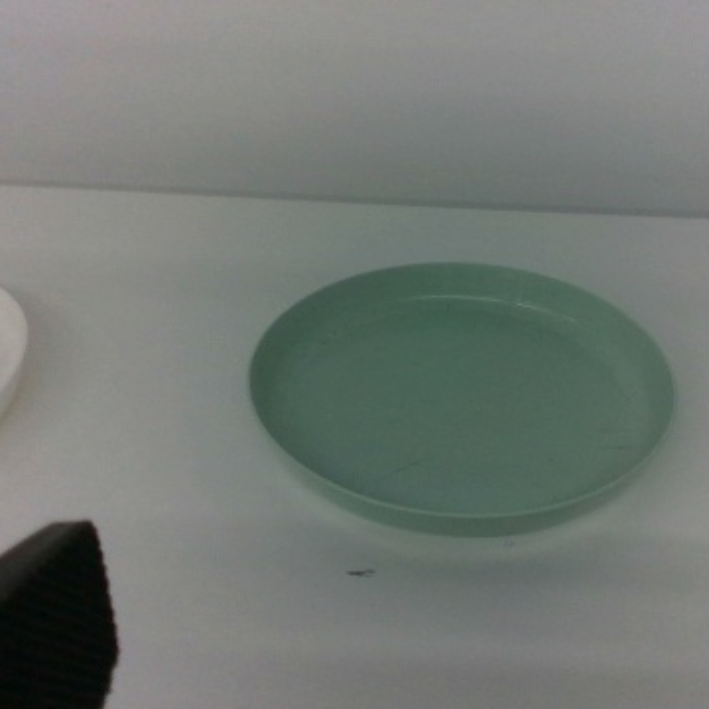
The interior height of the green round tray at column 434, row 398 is 1.5 centimeters.
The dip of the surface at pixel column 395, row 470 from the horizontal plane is 3 degrees.
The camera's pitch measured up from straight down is 55 degrees.
